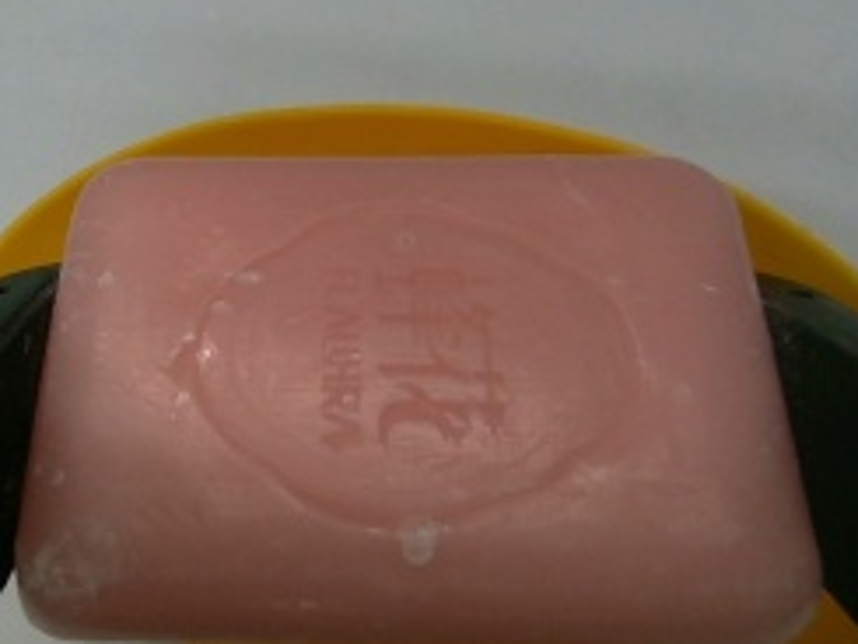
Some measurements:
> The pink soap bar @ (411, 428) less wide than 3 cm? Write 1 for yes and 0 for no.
0
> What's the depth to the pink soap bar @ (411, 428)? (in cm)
7.1 cm
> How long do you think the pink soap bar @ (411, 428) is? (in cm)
7.2 cm
